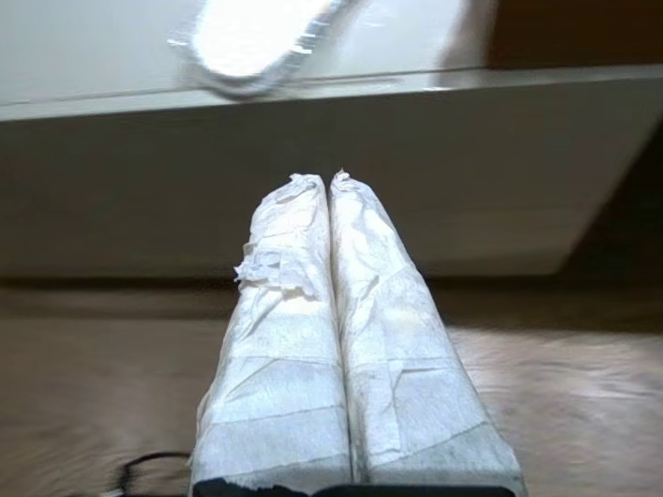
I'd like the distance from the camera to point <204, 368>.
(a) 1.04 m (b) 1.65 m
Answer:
(a) 1.04 m
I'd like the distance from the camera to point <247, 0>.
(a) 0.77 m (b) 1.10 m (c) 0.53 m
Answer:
(c) 0.53 m
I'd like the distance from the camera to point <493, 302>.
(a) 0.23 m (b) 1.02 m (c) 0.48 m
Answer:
(b) 1.02 m
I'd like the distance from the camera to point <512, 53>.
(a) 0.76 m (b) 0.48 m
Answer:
(b) 0.48 m
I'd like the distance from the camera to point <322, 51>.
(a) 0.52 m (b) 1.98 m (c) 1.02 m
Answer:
(a) 0.52 m
